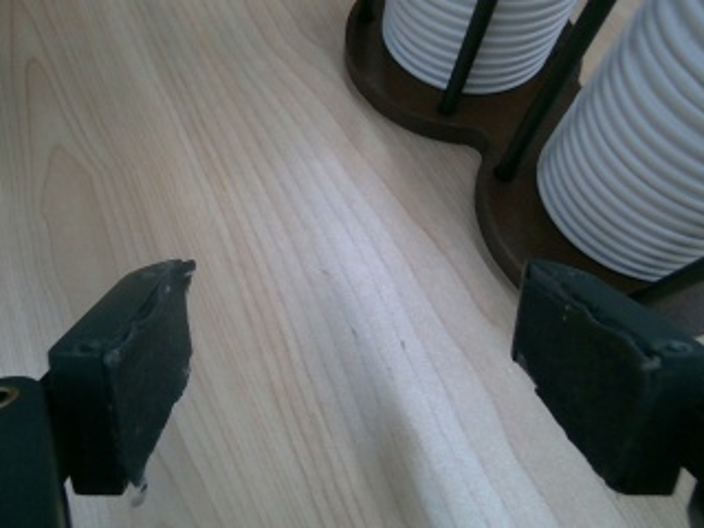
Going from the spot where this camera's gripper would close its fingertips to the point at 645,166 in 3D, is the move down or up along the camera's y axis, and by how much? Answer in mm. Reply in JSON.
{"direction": "up", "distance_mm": 34}

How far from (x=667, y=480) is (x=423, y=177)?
147 millimetres

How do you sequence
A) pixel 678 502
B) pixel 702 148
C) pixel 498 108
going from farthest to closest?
pixel 498 108 → pixel 678 502 → pixel 702 148

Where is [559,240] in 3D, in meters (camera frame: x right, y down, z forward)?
(0.075, -0.008, 0.180)

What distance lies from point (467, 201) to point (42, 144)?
0.18m

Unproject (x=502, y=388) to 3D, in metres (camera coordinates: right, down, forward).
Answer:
(0.051, 0.042, 0.168)

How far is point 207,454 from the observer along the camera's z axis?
0.495ft

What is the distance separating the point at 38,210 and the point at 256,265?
9.4 cm

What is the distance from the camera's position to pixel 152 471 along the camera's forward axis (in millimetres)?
147

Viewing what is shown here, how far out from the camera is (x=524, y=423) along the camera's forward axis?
16.3cm

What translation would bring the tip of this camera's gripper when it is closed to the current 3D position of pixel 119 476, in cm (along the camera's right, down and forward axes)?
(-3.3, 2.4, -4.7)

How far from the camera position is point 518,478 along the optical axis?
0.16 m

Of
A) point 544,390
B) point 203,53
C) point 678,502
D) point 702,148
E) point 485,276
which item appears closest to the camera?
point 544,390

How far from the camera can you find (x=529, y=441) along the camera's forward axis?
0.16m

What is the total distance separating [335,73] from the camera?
226 mm

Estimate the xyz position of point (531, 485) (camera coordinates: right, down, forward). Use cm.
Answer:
(5.6, 7.0, 15.5)

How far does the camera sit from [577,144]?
16.3 cm

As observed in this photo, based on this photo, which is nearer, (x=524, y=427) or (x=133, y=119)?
(x=524, y=427)

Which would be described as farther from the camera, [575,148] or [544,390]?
[575,148]

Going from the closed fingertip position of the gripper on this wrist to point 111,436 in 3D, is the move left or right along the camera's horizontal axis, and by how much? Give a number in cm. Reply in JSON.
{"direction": "left", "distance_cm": 3.3}

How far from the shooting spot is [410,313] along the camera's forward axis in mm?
177

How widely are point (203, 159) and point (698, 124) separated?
16.7 cm

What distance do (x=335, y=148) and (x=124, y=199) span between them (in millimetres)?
91

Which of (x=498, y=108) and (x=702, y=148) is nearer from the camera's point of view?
(x=702, y=148)

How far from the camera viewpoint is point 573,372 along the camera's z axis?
0.08 m

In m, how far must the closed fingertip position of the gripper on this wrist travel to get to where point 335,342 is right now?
0.06

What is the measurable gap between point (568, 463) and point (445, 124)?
0.437ft
